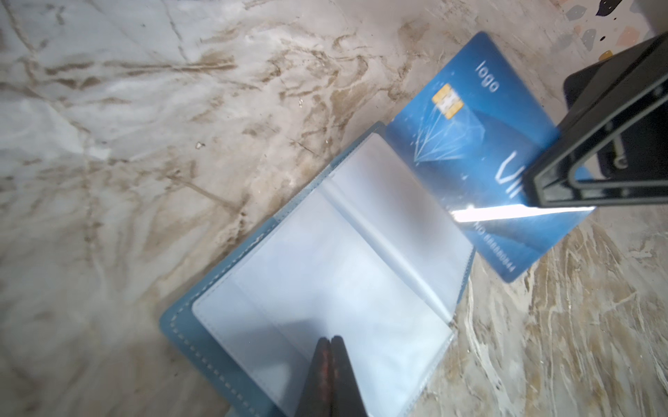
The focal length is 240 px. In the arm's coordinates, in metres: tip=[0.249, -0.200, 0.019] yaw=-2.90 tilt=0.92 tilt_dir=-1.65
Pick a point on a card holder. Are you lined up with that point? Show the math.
Card holder: pixel (325, 275)
Spot straight below the gripper: (316, 352)
Gap right in the picture ≈ 0.000 m
Gap up in the picture ≈ 0.031 m
Picture right, in the arm's axes = (cos(yaw), sin(yaw)) = (cos(-2.90), sin(-2.90)) = (-0.971, -0.239)
Picture up, in the arm's axes = (-sin(yaw), cos(yaw)) = (0.239, -0.971)
Move = gap right × picture right + gap up × picture up = 0.000 × (-0.971, -0.239) + 0.031 × (0.239, -0.971) = (0.007, -0.030) m
Goal = tip + move = (0.249, -0.200) + (0.007, -0.030) = (0.256, -0.230) m
Length of the move = √(0.007² + (-0.030)²) = 0.031 m
Lined up (within 0.02 m)? 0.031 ≥ 0.02, so no
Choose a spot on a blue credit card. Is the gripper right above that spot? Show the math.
Blue credit card: pixel (466, 144)
Spot straight below the gripper: (316, 352)
Gap right in the picture ≈ 0.050 m
Gap up in the picture ≈ 0.080 m
Picture right, in the arm's axes = (cos(yaw), sin(yaw)) = (cos(-2.90), sin(-2.90)) = (-0.971, -0.239)
Picture up, in the arm's axes = (-sin(yaw), cos(yaw)) = (0.239, -0.971)
Move = gap right × picture right + gap up × picture up = 0.050 × (-0.971, -0.239) + 0.080 × (0.239, -0.971) = (-0.029, -0.090) m
Goal = tip + move = (0.249, -0.200) + (-0.029, -0.090) = (0.220, -0.290) m
Length of the move = √((-0.029)² + (-0.090)²) = 0.095 m
Lined up (within 0.02 m)? 0.095 ≥ 0.02, so no
